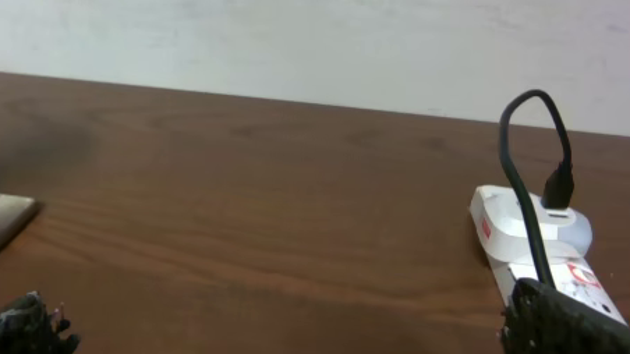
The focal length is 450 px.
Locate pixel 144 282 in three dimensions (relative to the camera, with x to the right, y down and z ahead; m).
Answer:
(-0.123, 0.076, 0.316)

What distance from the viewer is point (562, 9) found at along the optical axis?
20.03 inches

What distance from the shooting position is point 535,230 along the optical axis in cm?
31.5

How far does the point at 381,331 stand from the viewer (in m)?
0.301

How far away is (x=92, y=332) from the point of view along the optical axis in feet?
0.905

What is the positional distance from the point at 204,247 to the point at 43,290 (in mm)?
117

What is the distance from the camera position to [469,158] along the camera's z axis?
50.8cm

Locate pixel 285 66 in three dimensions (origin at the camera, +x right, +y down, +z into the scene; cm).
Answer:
(-3.9, -14.1, 57.1)

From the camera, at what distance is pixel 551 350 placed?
8.6cm

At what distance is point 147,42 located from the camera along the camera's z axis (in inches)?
22.44

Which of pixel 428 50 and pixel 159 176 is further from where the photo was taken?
pixel 428 50

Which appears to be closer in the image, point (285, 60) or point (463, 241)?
point (463, 241)

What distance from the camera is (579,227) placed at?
0.323 metres

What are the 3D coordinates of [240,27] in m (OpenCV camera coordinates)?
(-0.093, -0.186, 0.548)

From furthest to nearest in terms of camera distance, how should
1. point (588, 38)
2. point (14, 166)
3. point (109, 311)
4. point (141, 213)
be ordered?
point (588, 38) > point (14, 166) > point (141, 213) > point (109, 311)

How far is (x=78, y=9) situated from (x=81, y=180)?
277 mm

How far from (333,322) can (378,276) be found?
0.057m

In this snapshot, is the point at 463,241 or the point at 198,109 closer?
the point at 463,241

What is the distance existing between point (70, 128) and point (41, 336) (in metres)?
0.479

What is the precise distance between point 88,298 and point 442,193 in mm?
320

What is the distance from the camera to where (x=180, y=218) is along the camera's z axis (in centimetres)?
38.0

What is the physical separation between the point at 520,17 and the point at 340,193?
29.1 cm

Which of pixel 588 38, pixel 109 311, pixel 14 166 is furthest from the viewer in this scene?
pixel 588 38
